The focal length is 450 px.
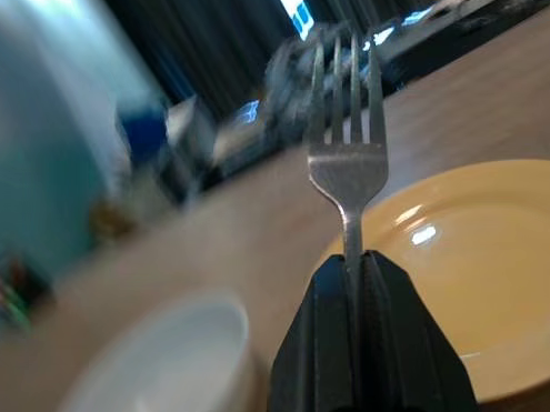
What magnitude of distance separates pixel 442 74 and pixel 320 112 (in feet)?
1.90

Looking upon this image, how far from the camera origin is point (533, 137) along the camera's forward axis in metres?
0.37

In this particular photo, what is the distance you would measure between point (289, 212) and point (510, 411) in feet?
1.19

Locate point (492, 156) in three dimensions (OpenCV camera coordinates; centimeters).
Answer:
(19.0, -4.4, 38.1)

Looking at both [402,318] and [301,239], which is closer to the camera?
[402,318]

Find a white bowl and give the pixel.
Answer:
(157, 393)

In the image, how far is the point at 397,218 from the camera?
0.35 m

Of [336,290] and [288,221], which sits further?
[288,221]

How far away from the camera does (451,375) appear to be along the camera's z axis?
0.229 feet

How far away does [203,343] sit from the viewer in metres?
0.33

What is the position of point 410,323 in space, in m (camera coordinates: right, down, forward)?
(0.024, 0.021, 0.077)

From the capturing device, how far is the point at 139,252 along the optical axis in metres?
0.77

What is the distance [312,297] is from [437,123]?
18.93 inches

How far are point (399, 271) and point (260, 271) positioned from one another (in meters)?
0.35

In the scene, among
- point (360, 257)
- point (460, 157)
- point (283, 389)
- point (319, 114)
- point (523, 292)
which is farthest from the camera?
point (460, 157)

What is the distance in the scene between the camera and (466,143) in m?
0.43

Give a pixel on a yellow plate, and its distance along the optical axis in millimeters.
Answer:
(512,258), 258 millimeters

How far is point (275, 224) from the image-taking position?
521mm

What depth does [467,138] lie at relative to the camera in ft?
1.44
